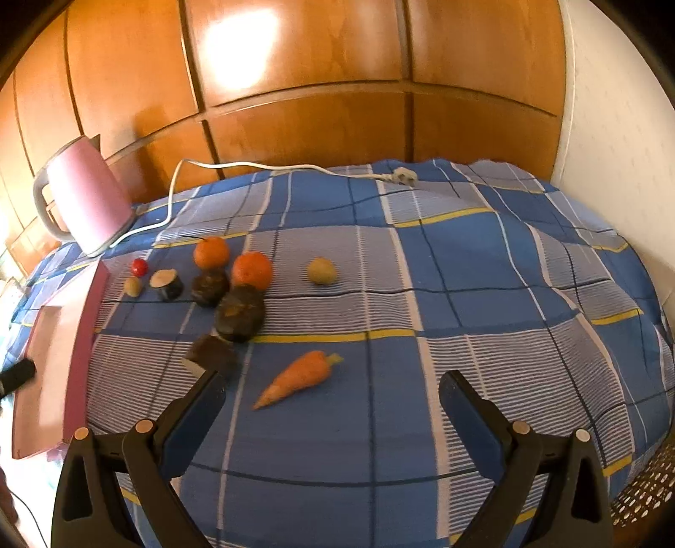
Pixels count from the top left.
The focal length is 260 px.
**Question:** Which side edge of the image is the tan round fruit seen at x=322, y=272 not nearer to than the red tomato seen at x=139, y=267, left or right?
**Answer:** left

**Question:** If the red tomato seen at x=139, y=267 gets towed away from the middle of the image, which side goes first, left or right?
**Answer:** left

